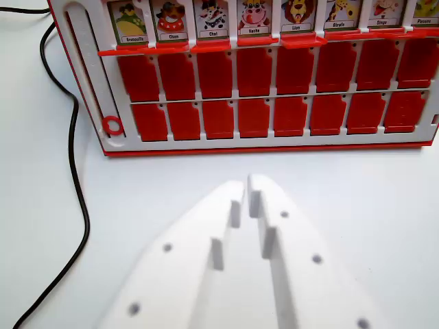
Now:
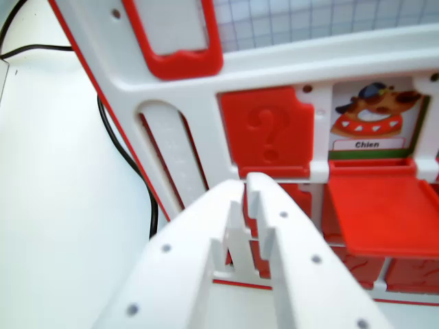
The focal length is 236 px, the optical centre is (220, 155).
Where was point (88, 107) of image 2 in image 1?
[29, 52]
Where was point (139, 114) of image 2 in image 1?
[65, 12]
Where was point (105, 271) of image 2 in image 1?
[34, 158]
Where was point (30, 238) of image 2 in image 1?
out of view
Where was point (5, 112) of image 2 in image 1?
out of view
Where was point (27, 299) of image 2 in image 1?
out of view
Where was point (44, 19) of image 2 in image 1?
out of view
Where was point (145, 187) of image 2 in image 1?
[71, 103]
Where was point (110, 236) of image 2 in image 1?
[40, 136]
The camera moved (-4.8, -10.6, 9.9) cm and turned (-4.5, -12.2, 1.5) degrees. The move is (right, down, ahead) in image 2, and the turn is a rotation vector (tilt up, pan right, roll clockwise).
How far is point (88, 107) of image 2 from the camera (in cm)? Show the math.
Match in image 1: (29, 52)
Lens distortion: small
With the camera's turn undone = (29, 52) rotated by (4.5, 12.2, -1.5) degrees = (94, 49)
Shift in y = 49 − 107 = -58 px
Pixels from centre = 49 − 155 = -106 px
Depth = (focal length × move down − pixels from centre × move ahead) ÷ shift = (236 × (-10.6) − (-106) × 9.9) ÷ (-58) = (-2501.6 − (-1049.4)) ÷ (-58) = -1452.2 ÷ (-58) = 25.0 cm
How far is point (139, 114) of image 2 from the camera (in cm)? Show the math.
Match in image 1: (65, 12)
Lens distortion: small
With the camera's turn undone = (65, 12) rotated by (4.5, 12.2, -1.5) degrees = (120, 6)
Shift in y = 6 − 114 = -108 px
Pixels from centre = 6 − 155 = -149 px
Depth = (focal length × move down − pixels from centre × move ahead) ÷ shift = (236 × (-10.6) − (-149) × 9.9) ÷ (-108) = (-2501.6 − (-1475.1)) ÷ (-108) = -1026.5 ÷ (-108) = 9.5 cm
